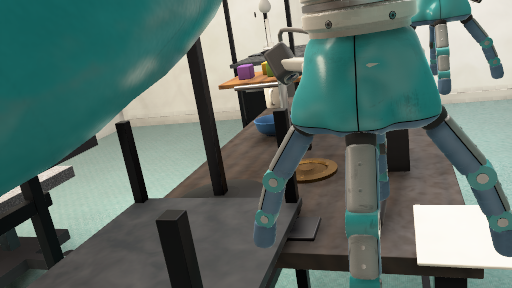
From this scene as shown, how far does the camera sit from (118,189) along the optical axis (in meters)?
3.27

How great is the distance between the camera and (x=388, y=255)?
0.61 meters

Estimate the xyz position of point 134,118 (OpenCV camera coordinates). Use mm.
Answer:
(-1597, -335, 5488)

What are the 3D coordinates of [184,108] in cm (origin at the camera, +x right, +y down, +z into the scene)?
(-89.2, -44.3, 521.1)

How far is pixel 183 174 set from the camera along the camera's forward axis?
3.38 metres

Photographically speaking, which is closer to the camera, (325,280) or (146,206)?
(146,206)

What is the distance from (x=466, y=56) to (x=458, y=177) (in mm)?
2018

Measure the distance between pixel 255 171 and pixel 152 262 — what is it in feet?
1.42

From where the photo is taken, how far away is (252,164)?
42.49 inches

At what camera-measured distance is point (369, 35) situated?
20.2cm

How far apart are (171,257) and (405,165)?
0.64m

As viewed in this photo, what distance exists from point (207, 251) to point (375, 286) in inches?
19.16

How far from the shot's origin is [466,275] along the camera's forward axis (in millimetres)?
578

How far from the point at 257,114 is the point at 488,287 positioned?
2.79m

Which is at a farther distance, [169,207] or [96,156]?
[96,156]

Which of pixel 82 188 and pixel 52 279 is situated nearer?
pixel 52 279

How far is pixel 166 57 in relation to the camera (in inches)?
1.32

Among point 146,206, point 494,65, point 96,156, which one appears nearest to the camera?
point 494,65

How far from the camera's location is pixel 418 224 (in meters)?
0.67

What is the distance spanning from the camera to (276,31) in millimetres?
4556

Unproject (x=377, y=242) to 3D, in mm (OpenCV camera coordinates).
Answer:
(56, 45, 192)

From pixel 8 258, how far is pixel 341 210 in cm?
201.2

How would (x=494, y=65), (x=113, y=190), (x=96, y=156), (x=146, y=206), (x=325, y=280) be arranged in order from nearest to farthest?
1. (x=494, y=65)
2. (x=146, y=206)
3. (x=325, y=280)
4. (x=113, y=190)
5. (x=96, y=156)
